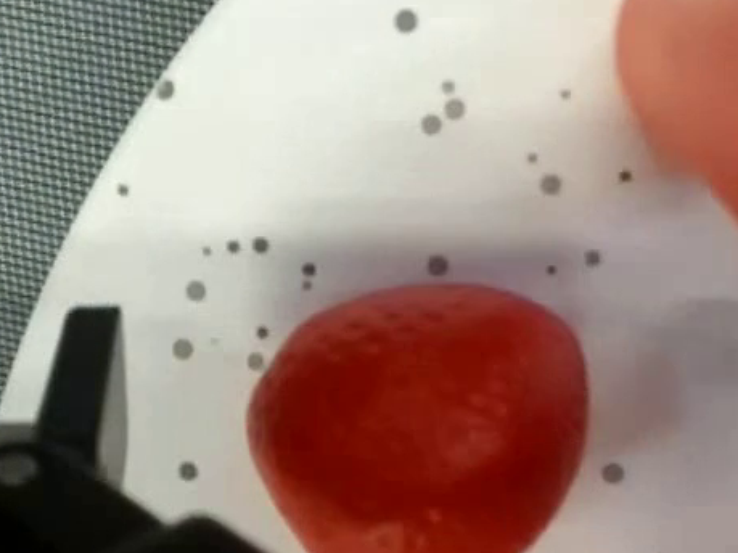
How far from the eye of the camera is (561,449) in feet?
0.542

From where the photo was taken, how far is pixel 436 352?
16.1 centimetres

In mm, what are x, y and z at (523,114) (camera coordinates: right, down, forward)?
(22, -24, 175)

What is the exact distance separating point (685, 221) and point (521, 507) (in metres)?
0.048

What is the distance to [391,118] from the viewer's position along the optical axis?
0.583ft

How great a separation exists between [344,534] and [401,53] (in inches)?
2.74

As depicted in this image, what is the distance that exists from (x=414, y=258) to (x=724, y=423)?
0.051m

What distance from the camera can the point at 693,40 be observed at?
11.6 cm

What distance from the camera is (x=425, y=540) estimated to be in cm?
15.9

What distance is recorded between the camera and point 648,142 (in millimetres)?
173

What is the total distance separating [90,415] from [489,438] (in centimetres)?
5.8

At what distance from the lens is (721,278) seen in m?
0.175

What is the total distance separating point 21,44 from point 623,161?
0.158 metres

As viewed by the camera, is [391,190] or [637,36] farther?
[391,190]

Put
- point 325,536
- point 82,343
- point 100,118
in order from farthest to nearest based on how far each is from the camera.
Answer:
point 100,118 → point 325,536 → point 82,343

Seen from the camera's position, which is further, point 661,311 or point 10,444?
point 661,311

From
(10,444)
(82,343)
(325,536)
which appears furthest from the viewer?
(325,536)

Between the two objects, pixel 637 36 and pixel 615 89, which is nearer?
pixel 637 36

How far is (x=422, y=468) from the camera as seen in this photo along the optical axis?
0.516 ft

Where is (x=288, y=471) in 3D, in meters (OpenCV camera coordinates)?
(-0.011, 0.027, 0.163)

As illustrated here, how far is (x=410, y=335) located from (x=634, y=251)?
0.037 metres

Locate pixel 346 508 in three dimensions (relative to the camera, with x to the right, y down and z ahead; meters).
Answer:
(-0.003, 0.031, 0.159)

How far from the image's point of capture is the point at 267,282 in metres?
0.185
